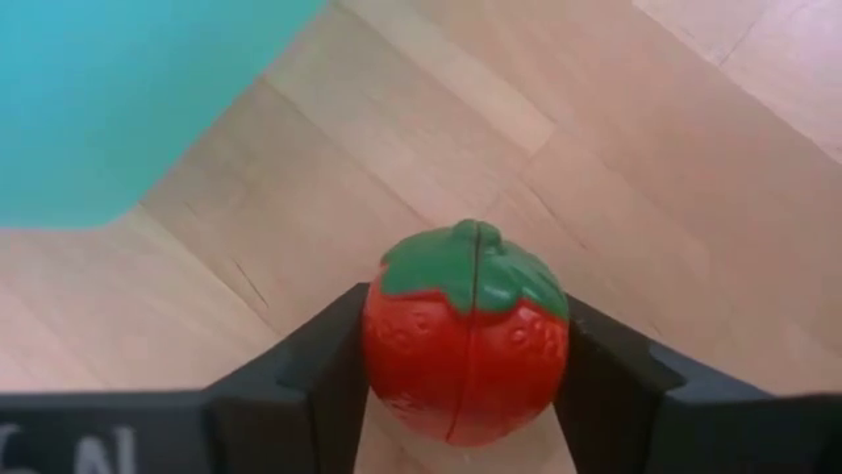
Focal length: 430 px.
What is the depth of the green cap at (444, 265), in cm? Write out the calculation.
True size: about 3.4 cm
Edges: (382, 262), (551, 271)
Size in pixels = sqrt((551 - 382)^2 + (271 - 262)^2) = 169 px
Depth = focal length * true size / size in pixels = 430 * 3.4 / 169 = 8.7 cm
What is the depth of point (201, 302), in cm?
11.5
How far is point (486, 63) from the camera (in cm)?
12.8
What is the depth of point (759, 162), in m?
0.126
